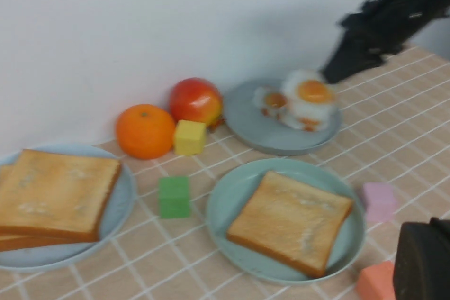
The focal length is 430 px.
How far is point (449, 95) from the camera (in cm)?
83.8
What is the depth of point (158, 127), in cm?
56.0
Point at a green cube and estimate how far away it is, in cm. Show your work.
Location: (173, 187)
Edges: (173, 176), (174, 217)
Size in the image = √((174 − 173)² + (217 − 176)²) = 41 px
Real size ≈ 4.9 cm
Distance from the camera = focal length × real size ÷ size in the image = 430 × 4.9 ÷ 41 = 51.4 cm
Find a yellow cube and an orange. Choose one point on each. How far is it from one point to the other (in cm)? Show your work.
Yellow cube: at (190, 133), depth ≈ 57.6 cm
Orange: at (144, 123), depth ≈ 55.3 cm
Gap across the image ≈ 5.7 cm
Depth gap = 57.6 − 55.3 = 2.3 cm
Straight-line distance = √(gap across the image² + depth gap²) = √(5.7² + 2.3²) = 6.1 cm
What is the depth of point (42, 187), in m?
0.49
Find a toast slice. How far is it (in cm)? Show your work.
Location: (287, 223)
Edges: (246, 202), (335, 239)
Size in the image = √((335 − 246)² + (239 − 202)²) = 96 px
Real size ≈ 11.3 cm
Distance from the camera = focal length × real size ÷ size in the image = 430 × 11.3 ÷ 96 = 50.6 cm
